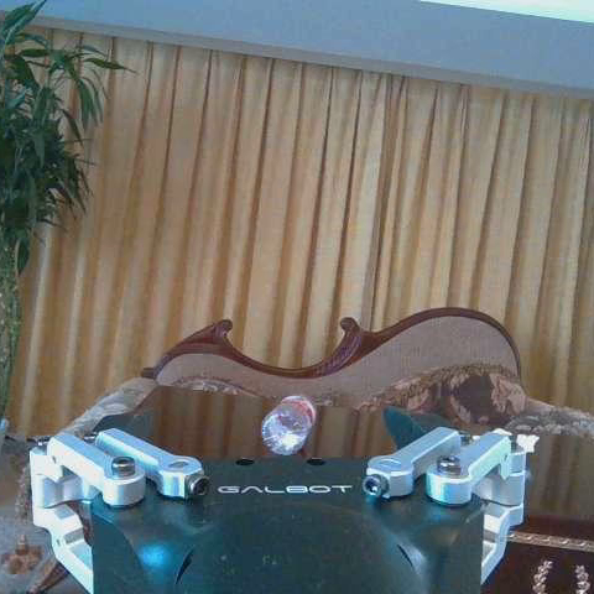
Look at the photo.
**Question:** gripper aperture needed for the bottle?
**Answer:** Side to side, the width of the bottle is about 6.1 centimeters.

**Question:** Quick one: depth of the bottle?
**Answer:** In this image, the depth of the bottle is roughly 66.8 centimeters.

